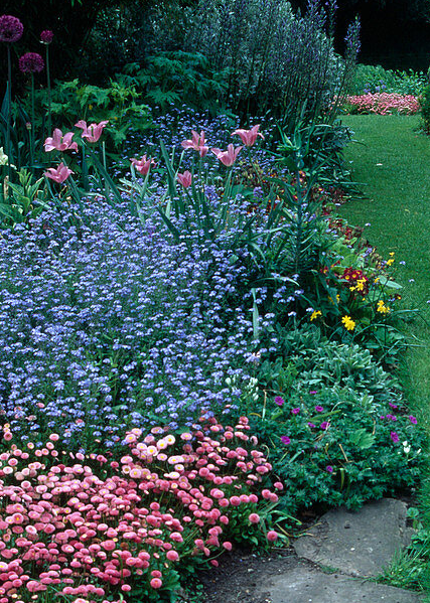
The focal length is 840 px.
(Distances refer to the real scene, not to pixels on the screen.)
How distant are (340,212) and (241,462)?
14.7 feet

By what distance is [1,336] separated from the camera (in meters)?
3.59

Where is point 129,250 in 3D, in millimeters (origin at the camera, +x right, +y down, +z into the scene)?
(-407, -241, 4110)

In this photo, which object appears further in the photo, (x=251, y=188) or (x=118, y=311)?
(x=251, y=188)

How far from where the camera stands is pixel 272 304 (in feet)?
13.9

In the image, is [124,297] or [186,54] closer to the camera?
[124,297]

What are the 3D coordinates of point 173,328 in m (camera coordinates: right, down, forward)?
(-0.18, 0.12, 3.73)

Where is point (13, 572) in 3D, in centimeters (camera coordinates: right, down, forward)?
(-55, 74, 230)

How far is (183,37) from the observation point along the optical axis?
27.2 ft

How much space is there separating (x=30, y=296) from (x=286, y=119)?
4446mm

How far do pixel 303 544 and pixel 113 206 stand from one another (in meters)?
2.49

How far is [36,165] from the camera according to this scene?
18.1ft

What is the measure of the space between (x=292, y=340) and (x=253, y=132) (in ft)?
3.84

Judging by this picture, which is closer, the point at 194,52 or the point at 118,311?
the point at 118,311

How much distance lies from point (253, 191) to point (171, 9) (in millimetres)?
3618

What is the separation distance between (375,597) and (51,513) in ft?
3.41

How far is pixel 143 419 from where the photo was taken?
10.5ft

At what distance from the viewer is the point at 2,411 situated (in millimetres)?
3235

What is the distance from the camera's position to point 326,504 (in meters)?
3.13

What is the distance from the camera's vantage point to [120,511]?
2.67 metres

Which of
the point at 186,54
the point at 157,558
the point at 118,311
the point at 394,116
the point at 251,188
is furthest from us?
the point at 394,116

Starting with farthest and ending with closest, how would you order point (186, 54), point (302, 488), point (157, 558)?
point (186, 54)
point (302, 488)
point (157, 558)

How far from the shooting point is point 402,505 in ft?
10.1
